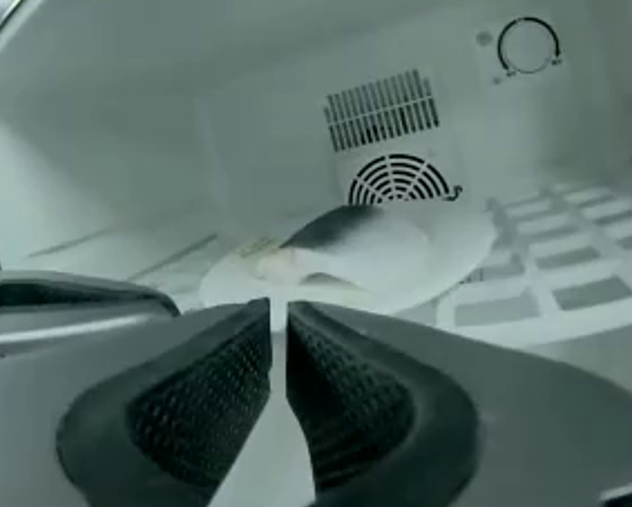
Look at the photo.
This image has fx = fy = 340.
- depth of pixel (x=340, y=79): 25.5 centimeters.
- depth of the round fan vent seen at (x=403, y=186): 27.4 centimeters.
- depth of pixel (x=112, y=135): 22.6 centimeters.
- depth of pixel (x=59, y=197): 19.5 centimeters.
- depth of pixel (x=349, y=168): 28.5 centimeters.
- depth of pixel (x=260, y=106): 28.7 centimeters.
